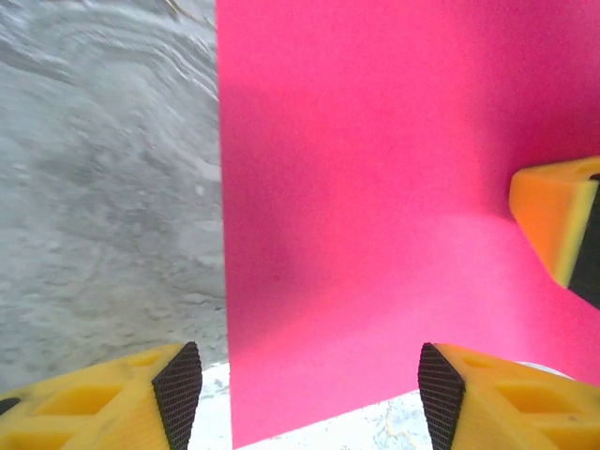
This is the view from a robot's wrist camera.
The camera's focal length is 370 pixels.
**Question:** Could you estimate how much farther the surface at (482, 271) is from the camera than the surface at (249, 222)? No need to be exact. Write numbers in words.
**Answer:** Four centimetres

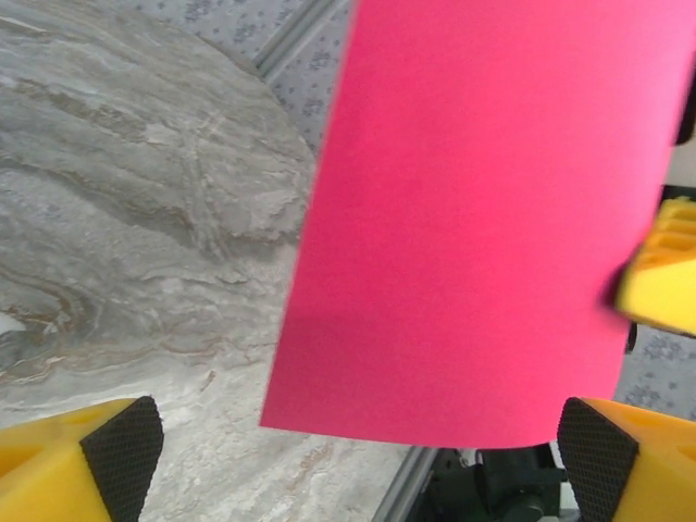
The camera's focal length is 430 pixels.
**Question:** Could you estimate how much farther the surface at (201, 37) is from the camera than the surface at (123, 186)? No need to be exact. Write numbers in words.
**Answer:** Thirty-one centimetres

